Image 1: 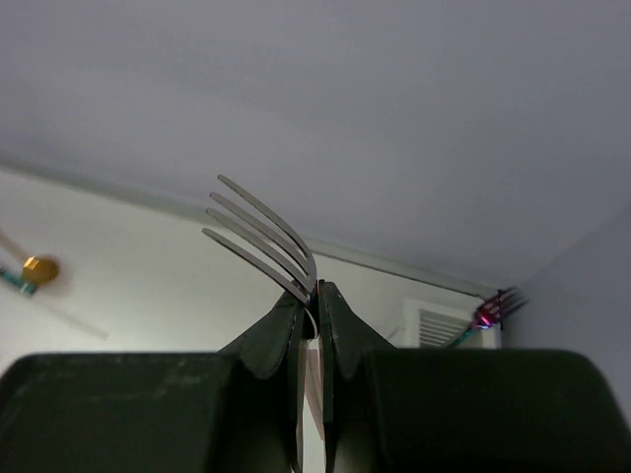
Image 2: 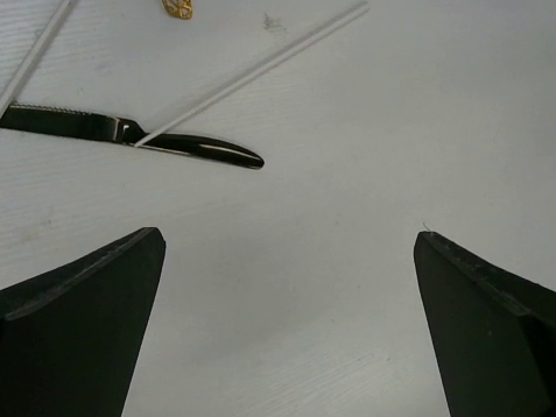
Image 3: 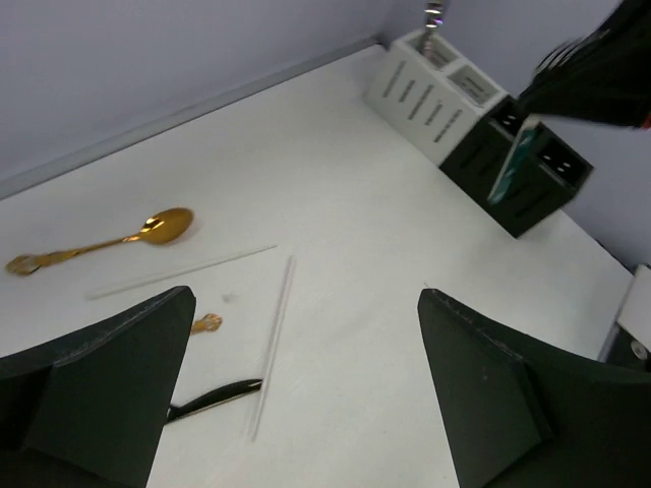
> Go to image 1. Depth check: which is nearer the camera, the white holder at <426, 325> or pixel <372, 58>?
pixel <372, 58>
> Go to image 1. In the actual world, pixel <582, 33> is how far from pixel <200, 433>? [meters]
around 0.415m
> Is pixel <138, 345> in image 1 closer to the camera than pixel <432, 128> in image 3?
yep
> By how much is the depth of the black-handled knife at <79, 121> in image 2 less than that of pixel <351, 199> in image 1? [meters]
0.225m
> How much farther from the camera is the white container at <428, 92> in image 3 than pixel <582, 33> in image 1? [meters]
0.330m
